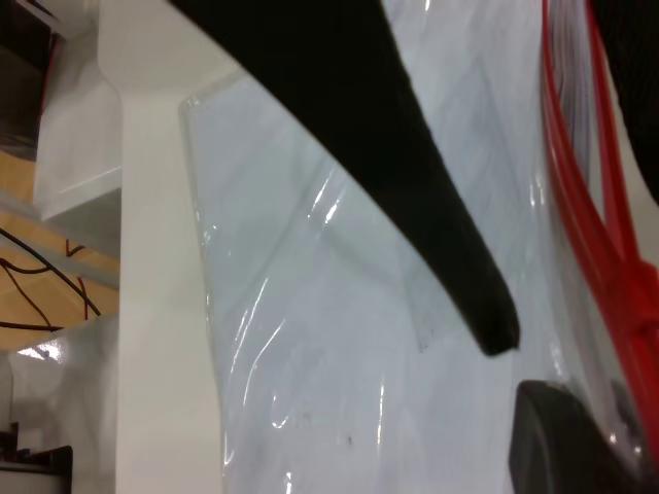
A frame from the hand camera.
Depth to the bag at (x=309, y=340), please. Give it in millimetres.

274

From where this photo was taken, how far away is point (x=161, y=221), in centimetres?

35.0

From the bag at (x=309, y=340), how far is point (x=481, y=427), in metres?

0.085

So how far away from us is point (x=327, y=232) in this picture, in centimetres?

28.8

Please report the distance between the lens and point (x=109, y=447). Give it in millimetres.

649

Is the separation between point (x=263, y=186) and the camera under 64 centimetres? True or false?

True

